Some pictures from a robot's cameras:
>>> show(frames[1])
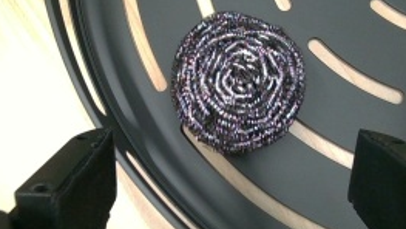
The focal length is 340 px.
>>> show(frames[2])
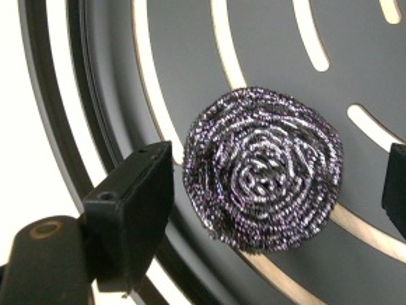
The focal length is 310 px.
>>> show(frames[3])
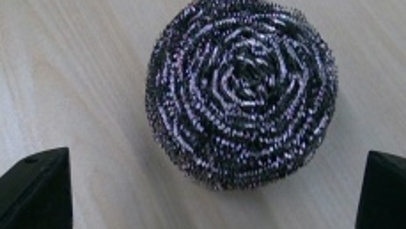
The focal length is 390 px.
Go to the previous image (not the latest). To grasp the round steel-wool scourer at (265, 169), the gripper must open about 5.7 cm.
